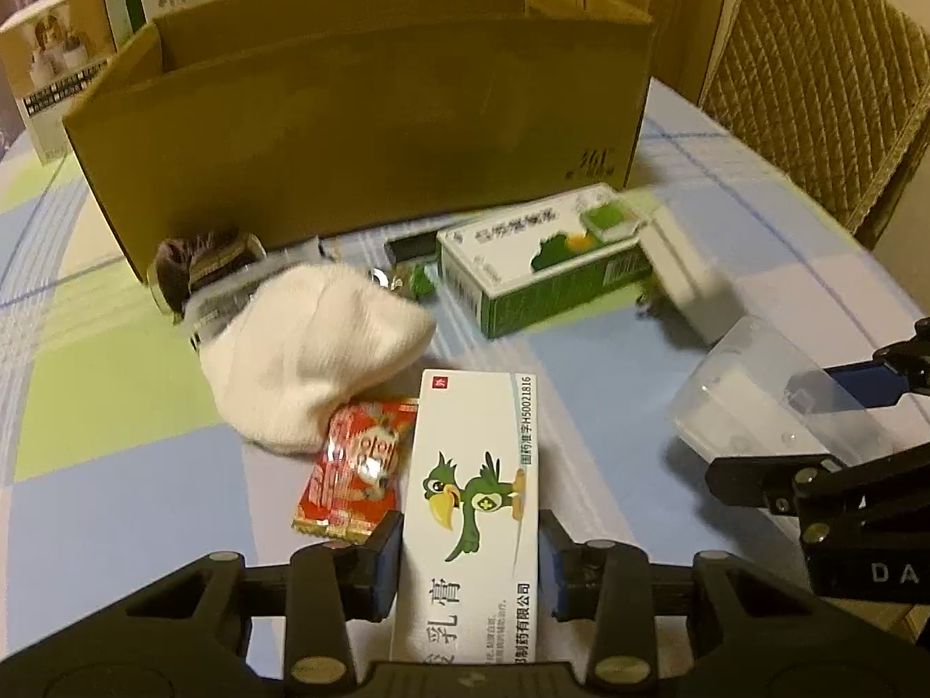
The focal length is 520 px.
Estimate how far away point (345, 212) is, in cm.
29.1
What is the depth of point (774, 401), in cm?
16.3
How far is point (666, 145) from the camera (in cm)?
38.8
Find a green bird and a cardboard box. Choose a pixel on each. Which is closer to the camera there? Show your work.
Green bird: pixel (486, 495), depth ≈ 14.6 cm
Cardboard box: pixel (332, 102), depth ≈ 22.9 cm
Comparison: 14.6 < 22.9
Answer: green bird
